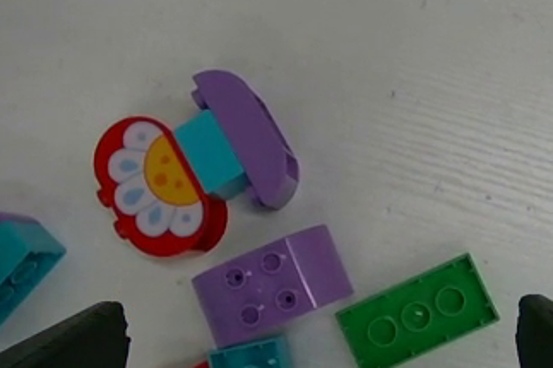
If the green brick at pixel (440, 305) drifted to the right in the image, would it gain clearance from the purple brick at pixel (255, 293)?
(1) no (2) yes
2
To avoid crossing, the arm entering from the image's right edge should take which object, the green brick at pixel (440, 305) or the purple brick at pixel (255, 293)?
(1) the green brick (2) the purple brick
1
